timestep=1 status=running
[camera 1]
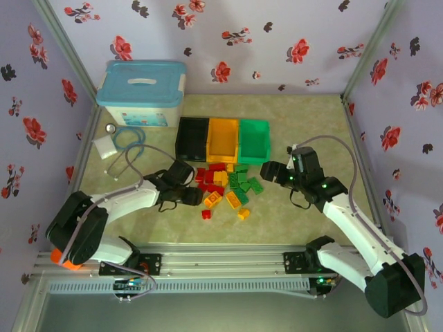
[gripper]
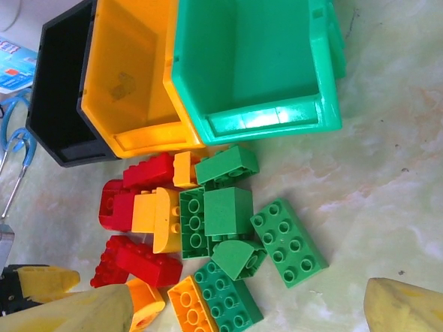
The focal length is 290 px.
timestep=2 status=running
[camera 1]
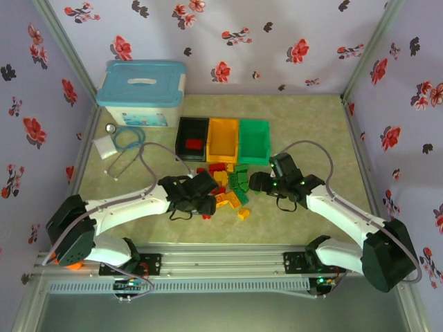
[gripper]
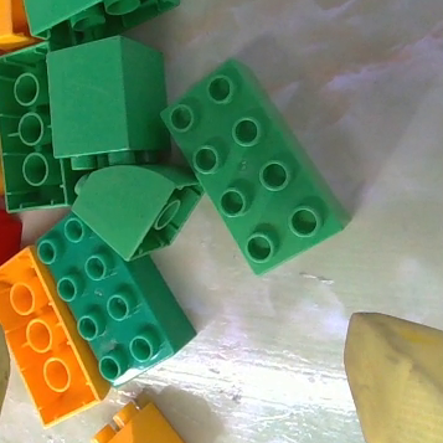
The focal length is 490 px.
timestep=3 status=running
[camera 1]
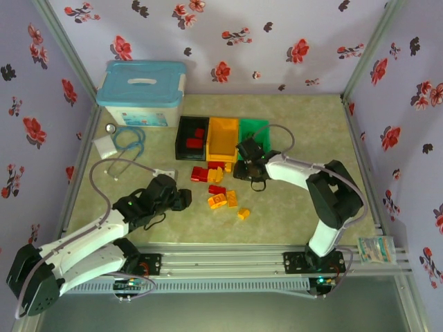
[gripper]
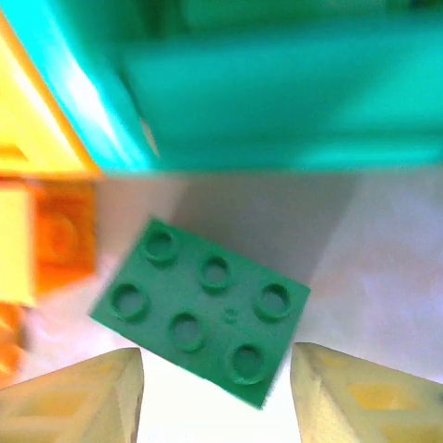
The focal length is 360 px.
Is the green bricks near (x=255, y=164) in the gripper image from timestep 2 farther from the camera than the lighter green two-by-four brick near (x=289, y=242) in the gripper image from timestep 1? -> No.
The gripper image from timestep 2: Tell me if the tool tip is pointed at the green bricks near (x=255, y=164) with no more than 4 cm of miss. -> Yes.
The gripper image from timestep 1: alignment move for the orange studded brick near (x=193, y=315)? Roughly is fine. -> 4 cm to the left, then 15 cm down.
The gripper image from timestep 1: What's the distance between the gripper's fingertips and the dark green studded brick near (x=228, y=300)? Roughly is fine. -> 16 cm.
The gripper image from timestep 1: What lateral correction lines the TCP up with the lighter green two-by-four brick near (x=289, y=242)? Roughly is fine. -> 3 cm to the right.
